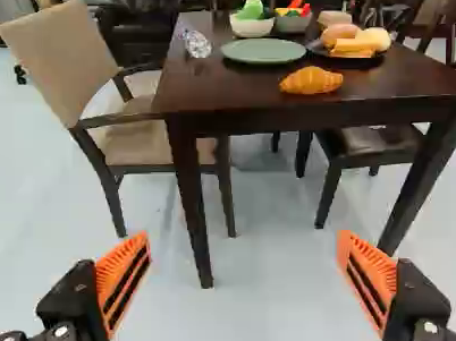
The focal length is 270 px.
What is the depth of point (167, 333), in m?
0.89
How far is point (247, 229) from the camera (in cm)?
121.2
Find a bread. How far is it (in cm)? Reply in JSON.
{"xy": [337, 31], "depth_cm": 86.0}
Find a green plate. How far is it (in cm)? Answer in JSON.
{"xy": [253, 50], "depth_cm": 83.4}
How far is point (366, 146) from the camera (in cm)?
98.5
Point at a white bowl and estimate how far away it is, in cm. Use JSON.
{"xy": [244, 27], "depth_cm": 95.4}
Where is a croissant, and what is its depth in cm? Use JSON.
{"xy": [312, 81], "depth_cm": 57.7}
